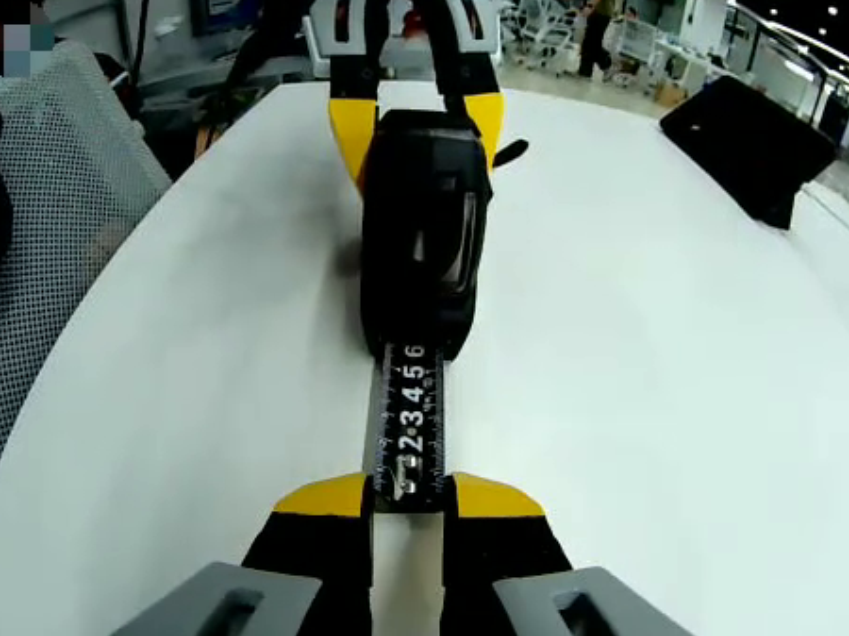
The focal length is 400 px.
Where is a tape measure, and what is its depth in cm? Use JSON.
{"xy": [408, 478], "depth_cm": 11.7}
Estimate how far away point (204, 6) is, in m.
1.93
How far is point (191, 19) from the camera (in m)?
2.02
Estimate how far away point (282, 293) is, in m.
0.20
